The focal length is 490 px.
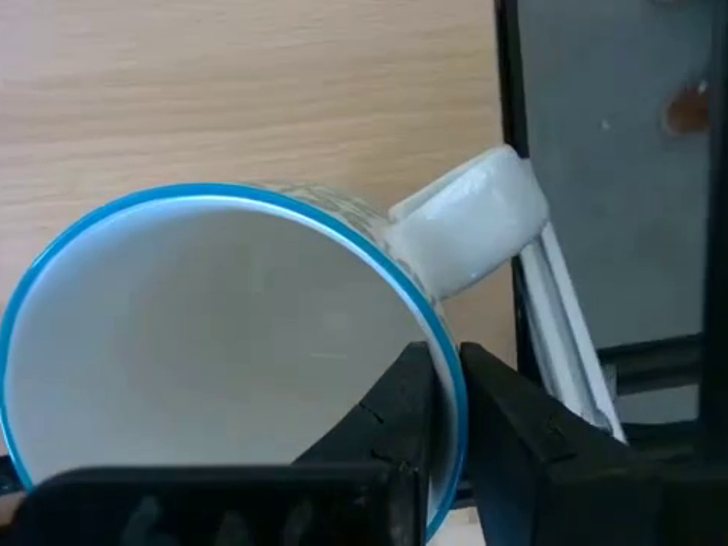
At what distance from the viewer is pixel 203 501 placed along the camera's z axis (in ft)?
0.118

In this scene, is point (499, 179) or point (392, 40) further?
point (392, 40)

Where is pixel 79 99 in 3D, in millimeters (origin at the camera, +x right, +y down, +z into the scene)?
(-110, -67, 198)

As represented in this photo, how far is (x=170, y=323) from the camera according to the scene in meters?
0.123

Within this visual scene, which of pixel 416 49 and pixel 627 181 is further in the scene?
pixel 627 181

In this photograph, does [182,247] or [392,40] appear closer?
[182,247]

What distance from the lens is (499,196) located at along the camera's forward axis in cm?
9.9

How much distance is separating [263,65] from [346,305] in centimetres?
11.3

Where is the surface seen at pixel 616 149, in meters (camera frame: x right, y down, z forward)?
(0.511, -0.250, 0.957)

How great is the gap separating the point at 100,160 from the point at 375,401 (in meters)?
0.178

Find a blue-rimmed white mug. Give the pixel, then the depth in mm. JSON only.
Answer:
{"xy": [214, 349], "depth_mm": 130}

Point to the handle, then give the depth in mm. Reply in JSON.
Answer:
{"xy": [472, 228], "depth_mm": 100}

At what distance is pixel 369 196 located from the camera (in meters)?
0.201

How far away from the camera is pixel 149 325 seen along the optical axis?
12.0cm

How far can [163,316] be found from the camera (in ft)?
0.396

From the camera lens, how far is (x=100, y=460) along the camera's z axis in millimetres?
110

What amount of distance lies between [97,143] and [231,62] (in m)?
0.062

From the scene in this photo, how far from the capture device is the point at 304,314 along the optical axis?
132 millimetres

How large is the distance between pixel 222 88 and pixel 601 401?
0.665 ft
